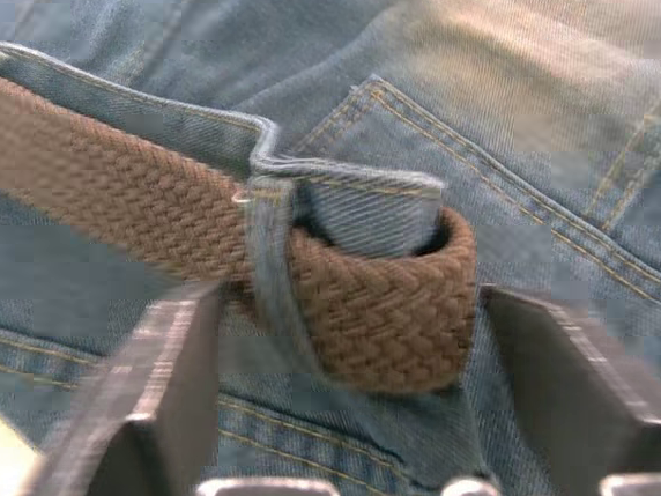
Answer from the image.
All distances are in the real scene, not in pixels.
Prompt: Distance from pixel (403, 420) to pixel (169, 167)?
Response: 9 cm

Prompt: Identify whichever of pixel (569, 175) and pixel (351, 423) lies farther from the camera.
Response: Pixel (569, 175)

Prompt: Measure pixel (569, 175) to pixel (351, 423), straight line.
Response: 9 cm

